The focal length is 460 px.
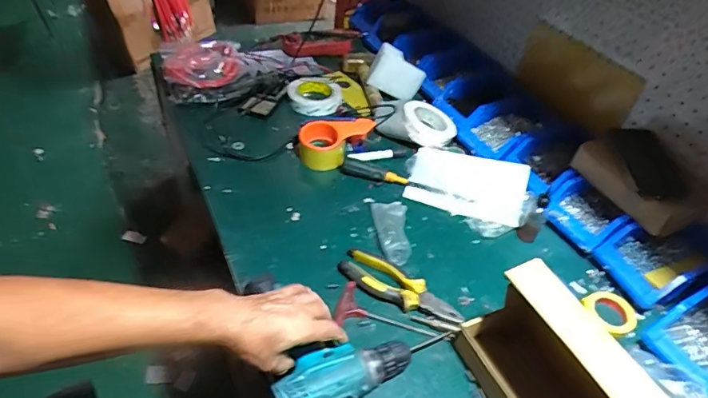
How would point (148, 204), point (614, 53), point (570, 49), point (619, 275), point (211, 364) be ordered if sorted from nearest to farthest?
point (619, 275), point (614, 53), point (570, 49), point (211, 364), point (148, 204)

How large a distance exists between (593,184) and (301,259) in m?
0.512

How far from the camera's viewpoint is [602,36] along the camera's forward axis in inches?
33.81

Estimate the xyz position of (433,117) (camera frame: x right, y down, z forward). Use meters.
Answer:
(0.171, -0.175, 0.997)

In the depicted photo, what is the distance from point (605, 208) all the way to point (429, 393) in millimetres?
507

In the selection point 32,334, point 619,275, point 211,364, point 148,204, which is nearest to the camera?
point 32,334

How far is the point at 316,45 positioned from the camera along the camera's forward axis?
1.148 m

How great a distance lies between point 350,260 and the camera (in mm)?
734

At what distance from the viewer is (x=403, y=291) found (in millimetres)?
685

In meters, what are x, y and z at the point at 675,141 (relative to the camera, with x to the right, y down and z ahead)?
(0.533, -0.096, 0.767)

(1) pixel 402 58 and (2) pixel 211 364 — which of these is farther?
(2) pixel 211 364

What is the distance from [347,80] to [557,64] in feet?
1.625

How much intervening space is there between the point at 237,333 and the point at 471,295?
1.265ft

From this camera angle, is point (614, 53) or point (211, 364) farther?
point (211, 364)

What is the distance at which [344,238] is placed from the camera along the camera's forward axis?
777 millimetres

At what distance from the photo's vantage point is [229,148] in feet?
2.947

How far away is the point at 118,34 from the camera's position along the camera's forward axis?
5.930 ft

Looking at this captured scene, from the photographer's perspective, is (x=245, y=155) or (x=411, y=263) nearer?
(x=411, y=263)

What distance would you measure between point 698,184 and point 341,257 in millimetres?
557

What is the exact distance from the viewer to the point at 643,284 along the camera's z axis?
2.346ft

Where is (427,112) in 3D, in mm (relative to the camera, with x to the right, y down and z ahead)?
(158, -187, 998)

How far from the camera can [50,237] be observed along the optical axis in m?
1.566

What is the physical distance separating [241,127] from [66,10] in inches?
62.85
